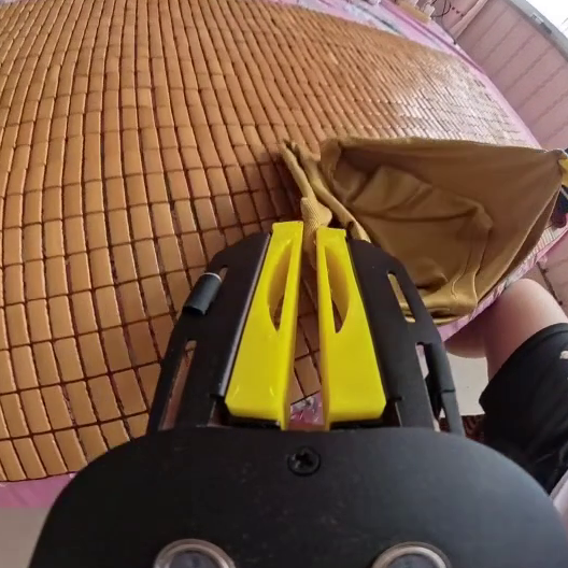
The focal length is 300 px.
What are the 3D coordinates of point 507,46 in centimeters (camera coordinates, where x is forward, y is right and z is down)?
(111.3, 134.5, -137.4)

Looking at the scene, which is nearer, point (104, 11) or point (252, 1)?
point (104, 11)

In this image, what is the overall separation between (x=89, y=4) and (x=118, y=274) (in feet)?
1.98

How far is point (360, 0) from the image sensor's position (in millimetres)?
805

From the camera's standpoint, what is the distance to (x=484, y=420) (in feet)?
1.48

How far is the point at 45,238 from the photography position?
10.58 inches

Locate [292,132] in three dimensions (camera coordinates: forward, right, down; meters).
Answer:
(0.430, 0.009, -0.232)

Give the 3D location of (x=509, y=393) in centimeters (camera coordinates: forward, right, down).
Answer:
(41.7, 37.1, 20.6)

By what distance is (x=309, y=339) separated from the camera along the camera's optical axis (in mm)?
322

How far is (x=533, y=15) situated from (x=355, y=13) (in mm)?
1421

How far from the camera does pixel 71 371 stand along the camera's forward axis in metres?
0.25

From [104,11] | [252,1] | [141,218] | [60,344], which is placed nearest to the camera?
[60,344]

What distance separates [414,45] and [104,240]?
1.13 m

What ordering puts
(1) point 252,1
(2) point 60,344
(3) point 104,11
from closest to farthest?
(2) point 60,344
(3) point 104,11
(1) point 252,1

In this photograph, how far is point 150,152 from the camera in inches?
13.31

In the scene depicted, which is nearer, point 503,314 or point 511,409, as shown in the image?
point 511,409

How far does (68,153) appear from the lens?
301 mm

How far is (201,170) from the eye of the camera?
0.35 metres

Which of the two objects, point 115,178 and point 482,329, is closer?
point 115,178

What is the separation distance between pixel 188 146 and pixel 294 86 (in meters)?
0.26

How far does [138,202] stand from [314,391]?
280 millimetres

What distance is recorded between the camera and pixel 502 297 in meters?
0.54

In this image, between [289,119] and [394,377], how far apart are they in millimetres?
464
